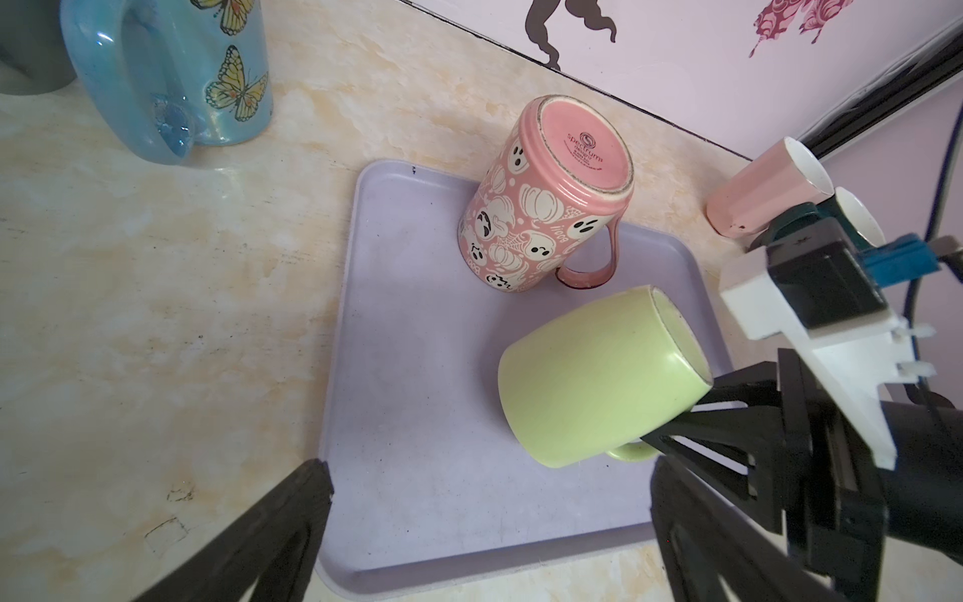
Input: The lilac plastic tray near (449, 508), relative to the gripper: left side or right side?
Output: left
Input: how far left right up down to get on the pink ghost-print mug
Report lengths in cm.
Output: right: 4.0 centimetres / up: 5.1 centimetres
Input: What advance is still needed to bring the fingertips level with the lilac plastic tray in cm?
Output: 6.2 centimetres
